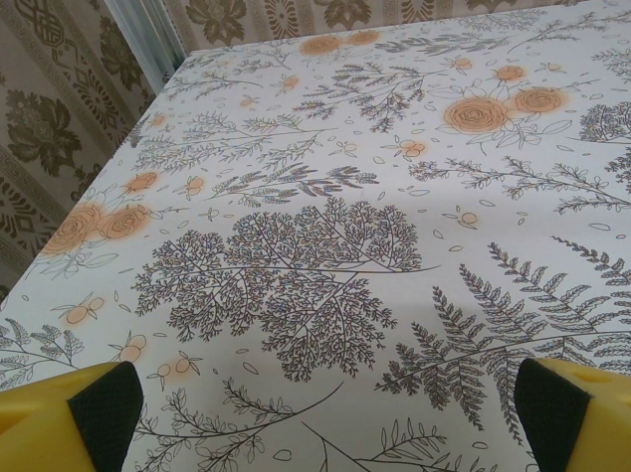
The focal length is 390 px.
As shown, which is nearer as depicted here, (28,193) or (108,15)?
(28,193)

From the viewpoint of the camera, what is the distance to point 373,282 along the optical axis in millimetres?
187

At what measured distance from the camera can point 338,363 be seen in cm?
16.5

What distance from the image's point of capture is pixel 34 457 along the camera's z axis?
6.2 centimetres

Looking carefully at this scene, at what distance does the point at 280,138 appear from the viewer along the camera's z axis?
280mm

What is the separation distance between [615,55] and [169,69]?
0.421m

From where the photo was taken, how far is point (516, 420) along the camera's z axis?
138 millimetres

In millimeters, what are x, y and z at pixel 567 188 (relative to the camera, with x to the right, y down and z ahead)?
(133, -25, 201)

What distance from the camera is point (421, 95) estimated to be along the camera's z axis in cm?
28.1

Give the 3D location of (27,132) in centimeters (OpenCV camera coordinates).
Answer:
(-23.2, -8.3, 31.1)

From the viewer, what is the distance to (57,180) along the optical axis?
0.336 metres

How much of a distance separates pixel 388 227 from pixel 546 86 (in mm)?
161

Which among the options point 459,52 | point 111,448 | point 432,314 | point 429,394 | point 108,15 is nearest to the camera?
point 111,448

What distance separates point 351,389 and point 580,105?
0.742 feet

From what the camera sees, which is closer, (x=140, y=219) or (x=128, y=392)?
(x=128, y=392)

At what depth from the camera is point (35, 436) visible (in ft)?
0.205

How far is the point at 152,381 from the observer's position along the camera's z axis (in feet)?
0.579

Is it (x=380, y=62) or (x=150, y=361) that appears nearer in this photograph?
(x=150, y=361)

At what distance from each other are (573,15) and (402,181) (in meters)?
0.235

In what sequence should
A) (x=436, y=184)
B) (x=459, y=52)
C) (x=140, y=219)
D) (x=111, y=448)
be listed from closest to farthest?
(x=111, y=448) → (x=436, y=184) → (x=140, y=219) → (x=459, y=52)

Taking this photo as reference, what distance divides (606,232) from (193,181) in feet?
0.792

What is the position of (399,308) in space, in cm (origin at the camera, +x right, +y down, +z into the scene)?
(3.8, 3.3, 17.6)

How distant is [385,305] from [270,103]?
20.8 centimetres
